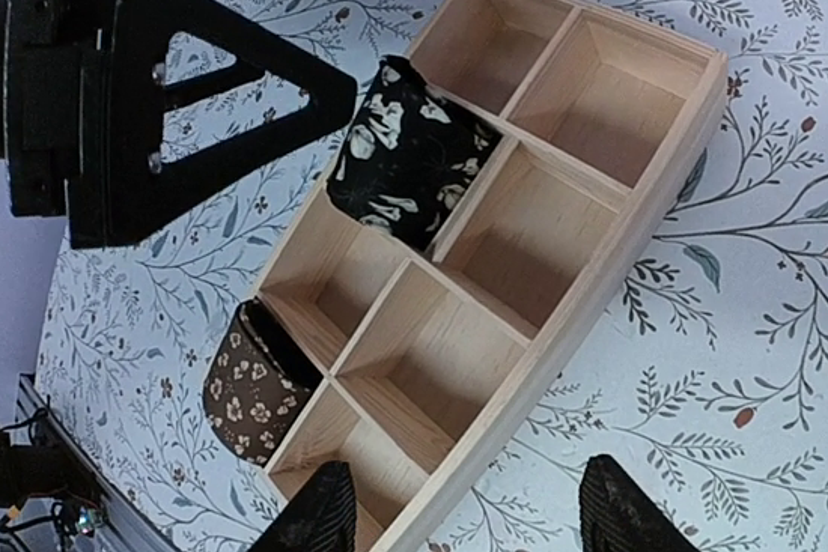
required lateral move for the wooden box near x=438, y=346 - left
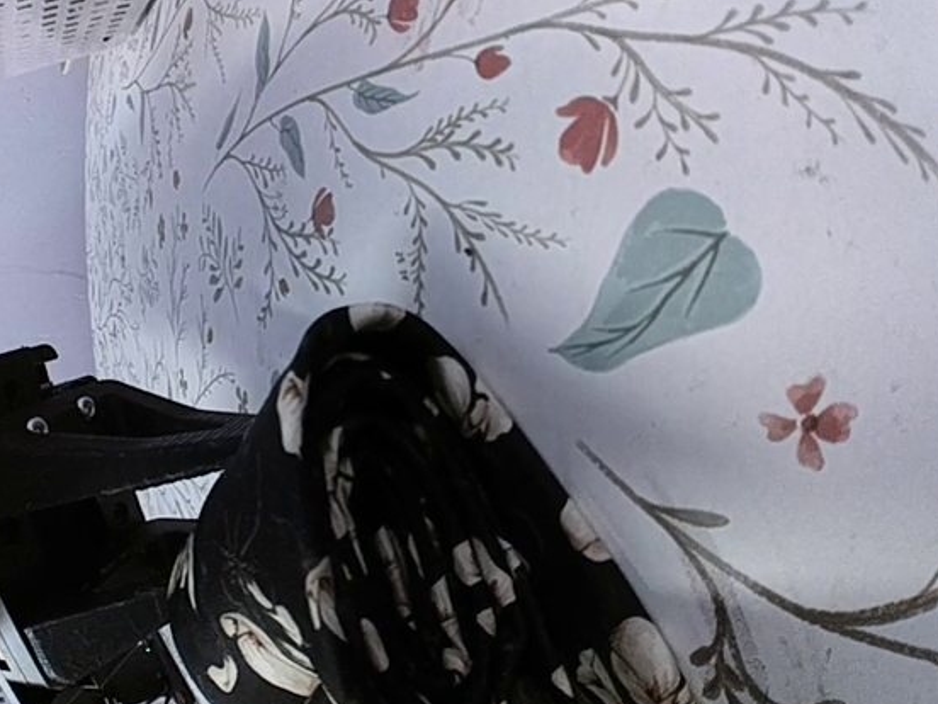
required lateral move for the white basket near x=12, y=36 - left
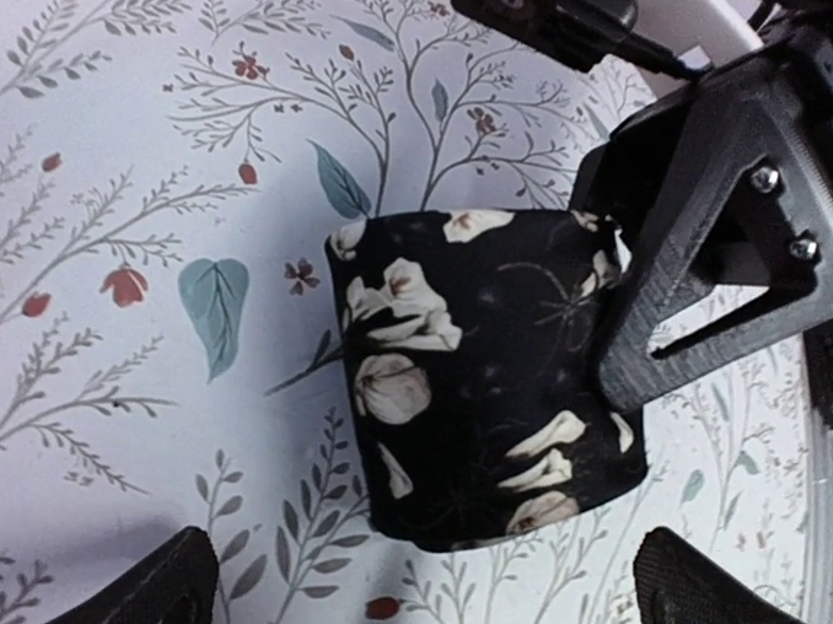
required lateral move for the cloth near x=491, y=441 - right
